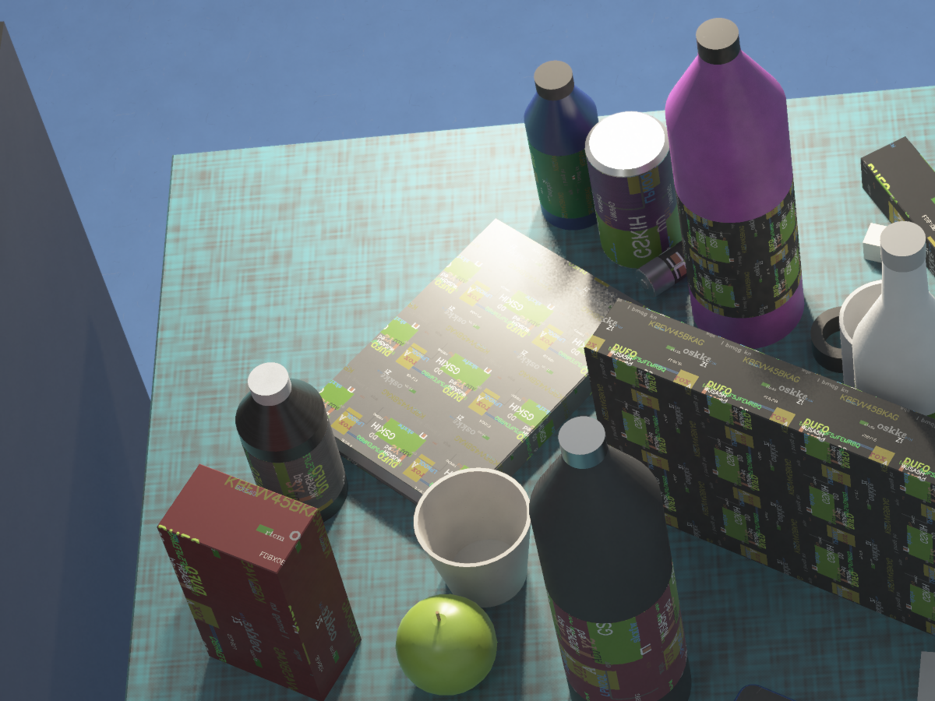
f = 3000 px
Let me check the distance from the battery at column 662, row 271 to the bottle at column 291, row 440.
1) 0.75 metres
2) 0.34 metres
2
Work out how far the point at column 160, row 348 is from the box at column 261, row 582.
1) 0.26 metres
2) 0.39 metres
2
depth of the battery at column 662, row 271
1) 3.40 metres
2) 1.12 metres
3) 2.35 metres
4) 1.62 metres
3
